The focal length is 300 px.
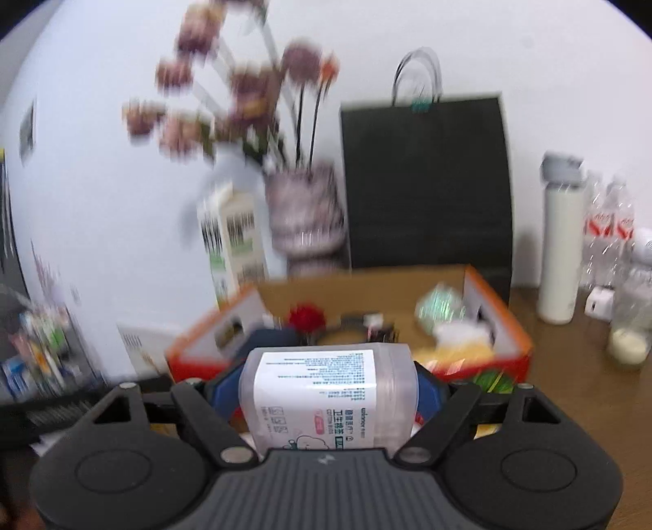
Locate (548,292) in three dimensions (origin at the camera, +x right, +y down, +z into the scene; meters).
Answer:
(0.307, -0.001, 0.340)

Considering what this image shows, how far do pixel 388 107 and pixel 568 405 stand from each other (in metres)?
0.44

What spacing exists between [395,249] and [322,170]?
0.17m

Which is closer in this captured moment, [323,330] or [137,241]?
[323,330]

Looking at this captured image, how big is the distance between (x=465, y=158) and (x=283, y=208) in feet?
0.93

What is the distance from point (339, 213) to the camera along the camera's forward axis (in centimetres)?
48.8

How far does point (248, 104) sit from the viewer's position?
0.33m

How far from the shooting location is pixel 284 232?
47.4 cm

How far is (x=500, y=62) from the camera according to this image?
1.128ft

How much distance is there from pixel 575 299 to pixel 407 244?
0.27 m

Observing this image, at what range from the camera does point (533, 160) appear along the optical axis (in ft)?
1.31

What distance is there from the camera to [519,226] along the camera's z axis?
45.3 cm

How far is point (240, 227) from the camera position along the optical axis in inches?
17.16

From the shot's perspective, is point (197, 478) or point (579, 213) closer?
point (197, 478)

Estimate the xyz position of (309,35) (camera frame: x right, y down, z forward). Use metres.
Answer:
(-0.036, -0.494, 0.424)

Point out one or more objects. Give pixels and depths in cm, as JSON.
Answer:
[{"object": "open box", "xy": [499, 325], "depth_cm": 25.6}, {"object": "labelled tub", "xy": [326, 391], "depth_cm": 10.0}, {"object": "flask", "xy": [560, 241], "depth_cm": 30.7}]

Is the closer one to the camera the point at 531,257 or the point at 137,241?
the point at 531,257

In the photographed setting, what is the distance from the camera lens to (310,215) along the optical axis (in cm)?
45.7
